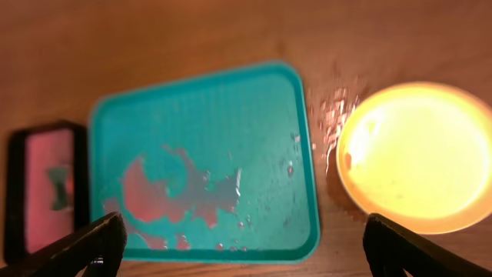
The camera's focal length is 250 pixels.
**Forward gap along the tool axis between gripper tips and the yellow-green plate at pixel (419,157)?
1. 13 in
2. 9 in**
2

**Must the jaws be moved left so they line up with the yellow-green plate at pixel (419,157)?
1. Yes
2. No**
2

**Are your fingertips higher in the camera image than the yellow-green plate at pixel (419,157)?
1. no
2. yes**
1

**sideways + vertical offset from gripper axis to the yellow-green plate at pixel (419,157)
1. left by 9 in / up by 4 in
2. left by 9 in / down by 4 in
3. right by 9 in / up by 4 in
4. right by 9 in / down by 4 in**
4

